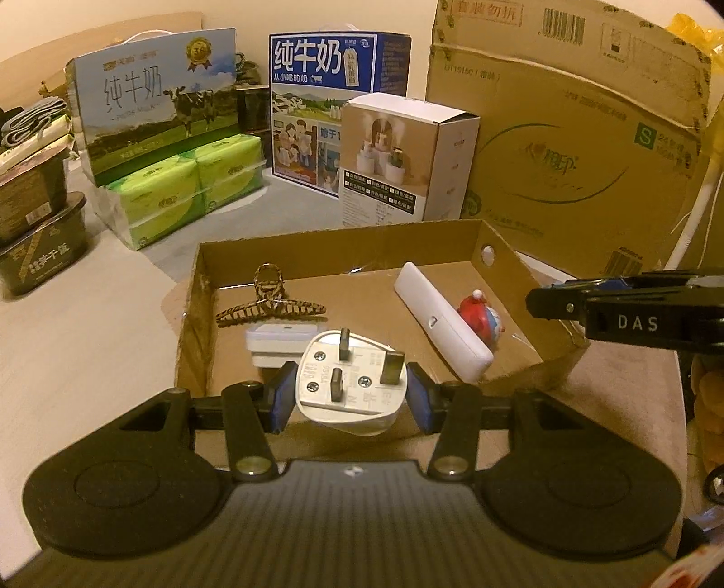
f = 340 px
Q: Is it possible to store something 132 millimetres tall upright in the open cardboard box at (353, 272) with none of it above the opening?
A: no
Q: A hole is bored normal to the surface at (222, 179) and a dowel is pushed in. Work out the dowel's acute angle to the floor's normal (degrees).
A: 89
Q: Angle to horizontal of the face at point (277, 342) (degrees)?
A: 41
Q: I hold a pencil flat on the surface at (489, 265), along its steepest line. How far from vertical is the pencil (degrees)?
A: 3
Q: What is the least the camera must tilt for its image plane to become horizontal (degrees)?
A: 48
